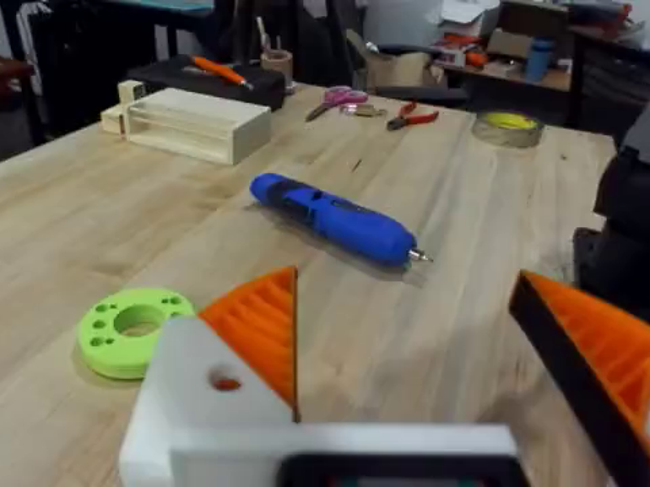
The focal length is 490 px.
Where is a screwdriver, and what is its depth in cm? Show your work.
Position in the image: (332, 221)
Opposite edges: (328, 242), (347, 200)
Size in the image = √((347 - 328)² + (242 - 200)²) = 46 px
Real size ≈ 4.7 cm
Depth = focal length × real size / size in the image = 490 × 4.7 / 46 = 50.1 cm
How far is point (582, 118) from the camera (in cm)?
154.3
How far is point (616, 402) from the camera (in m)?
0.144
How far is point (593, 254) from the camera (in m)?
0.463
